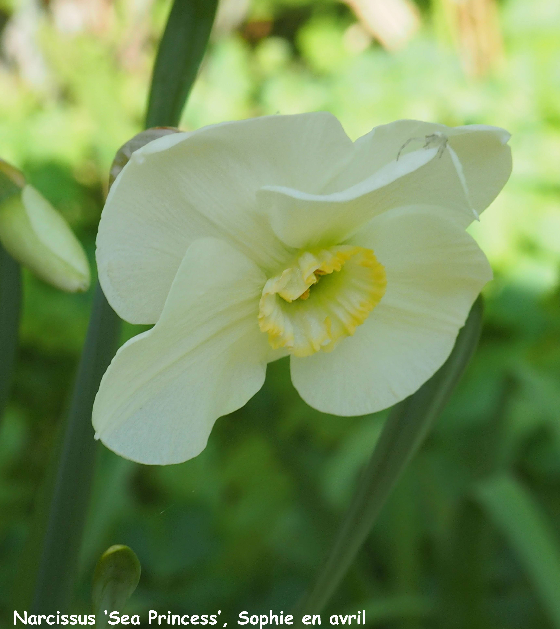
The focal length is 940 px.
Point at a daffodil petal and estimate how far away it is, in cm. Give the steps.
Pixel: (206, 199)
Edges: (99, 269), (334, 118)
Size in pixels = sqrt((334 - 99)^2 + (269 - 118)^2) = 279 px
True size ≈ 5.1 cm
Distance = focal length * true size / size in pixels = 940 * 5.1 / 279 = 17.2 cm
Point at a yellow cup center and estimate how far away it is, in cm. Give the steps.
Pixel: (320, 299)
Edges: (267, 333), (378, 262)
Size in pixels = sqrt((378 - 267)^2 + (333 - 262)^2) = 132 px
True size ≈ 2.6 cm
Distance = focal length * true size / size in pixels = 940 * 2.6 / 132 = 18.5 cm
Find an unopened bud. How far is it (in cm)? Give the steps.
Pixel: (114, 579)
Edges: (100, 618), (127, 546)
Size in pixels = sqrt((127 - 100)^2 + (618 - 546)^2) = 77 px
True size ≈ 1.4 cm
Distance = focal length * true size / size in pixels = 940 * 1.4 / 77 = 17.1 cm
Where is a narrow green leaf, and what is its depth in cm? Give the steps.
Pixel: (391, 463)
Edges: (298, 614), (479, 297)
Size in pixels = sqrt((479 - 298)^2 + (614 - 297)^2) = 365 px
True size ≈ 7.9 cm
Distance = focal length * true size / size in pixels = 940 * 7.9 / 365 = 20.3 cm
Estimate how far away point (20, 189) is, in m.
0.195
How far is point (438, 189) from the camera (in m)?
0.178
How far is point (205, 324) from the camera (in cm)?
17.9
